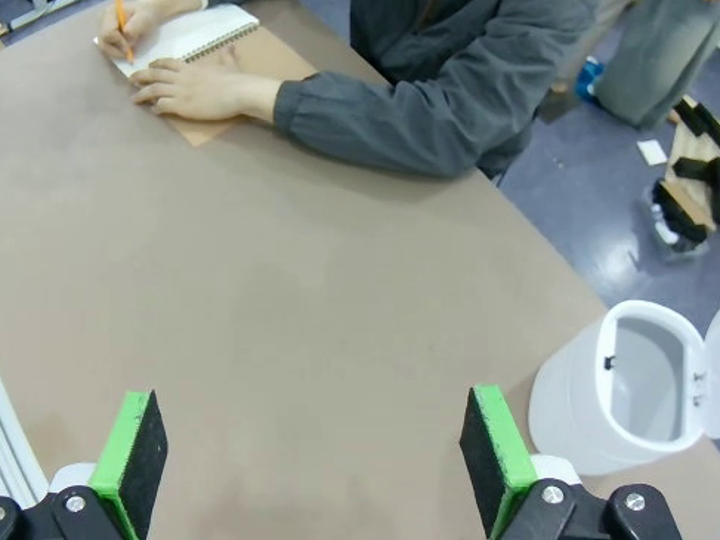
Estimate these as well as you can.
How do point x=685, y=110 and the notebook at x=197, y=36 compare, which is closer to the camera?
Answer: the notebook at x=197, y=36
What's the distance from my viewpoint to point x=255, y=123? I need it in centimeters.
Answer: about 64.6 centimeters
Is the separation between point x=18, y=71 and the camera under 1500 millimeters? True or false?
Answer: true
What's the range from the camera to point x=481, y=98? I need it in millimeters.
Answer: about 577 millimeters
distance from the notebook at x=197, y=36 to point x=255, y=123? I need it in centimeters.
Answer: about 19.4 centimeters
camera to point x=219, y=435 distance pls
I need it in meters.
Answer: about 0.470 meters
